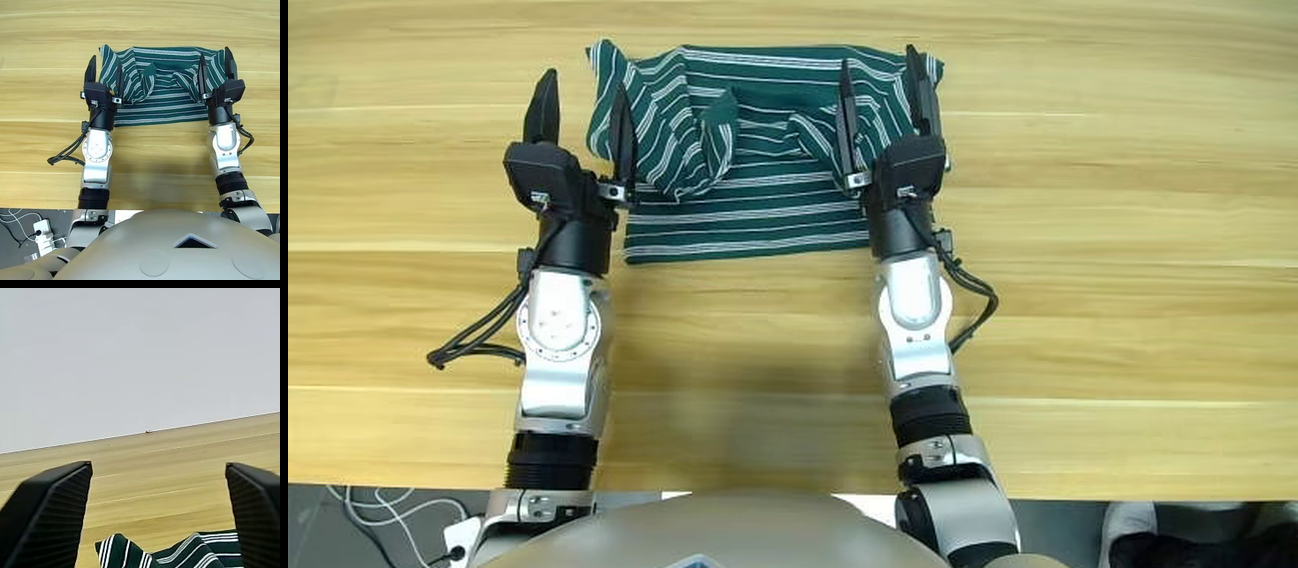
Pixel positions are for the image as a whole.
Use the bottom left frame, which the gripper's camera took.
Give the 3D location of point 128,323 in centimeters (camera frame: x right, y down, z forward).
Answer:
(-3.0, -27.8, 73.3)

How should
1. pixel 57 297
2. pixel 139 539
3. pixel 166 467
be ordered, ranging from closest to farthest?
pixel 139 539 → pixel 166 467 → pixel 57 297

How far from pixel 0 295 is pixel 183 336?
1.587ft

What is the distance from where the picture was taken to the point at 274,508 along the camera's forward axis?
2.48 inches

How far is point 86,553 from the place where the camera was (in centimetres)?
27.6

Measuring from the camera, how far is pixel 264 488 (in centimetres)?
6.9

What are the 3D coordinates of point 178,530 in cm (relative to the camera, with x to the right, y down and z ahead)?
(4.3, 11.5, 29.2)

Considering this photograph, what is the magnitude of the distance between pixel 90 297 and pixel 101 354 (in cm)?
14.2

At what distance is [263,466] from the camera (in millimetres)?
426

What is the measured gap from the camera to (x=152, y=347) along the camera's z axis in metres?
0.748

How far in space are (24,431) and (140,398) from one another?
358 mm

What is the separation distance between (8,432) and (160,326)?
0.533 metres

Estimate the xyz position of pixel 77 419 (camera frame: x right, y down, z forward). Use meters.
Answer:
(-0.184, -0.025, 0.794)

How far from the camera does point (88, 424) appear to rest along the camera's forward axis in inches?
31.41

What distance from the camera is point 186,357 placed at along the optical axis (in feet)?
2.476

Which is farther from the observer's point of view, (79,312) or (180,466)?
(79,312)

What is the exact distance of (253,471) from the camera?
82 mm

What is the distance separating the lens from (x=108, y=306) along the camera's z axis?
0.722 meters

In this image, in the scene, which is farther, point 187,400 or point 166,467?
point 187,400

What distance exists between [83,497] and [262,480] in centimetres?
5.8

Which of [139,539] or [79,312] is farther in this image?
[79,312]

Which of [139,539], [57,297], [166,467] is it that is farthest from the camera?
[57,297]

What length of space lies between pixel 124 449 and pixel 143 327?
0.343 m
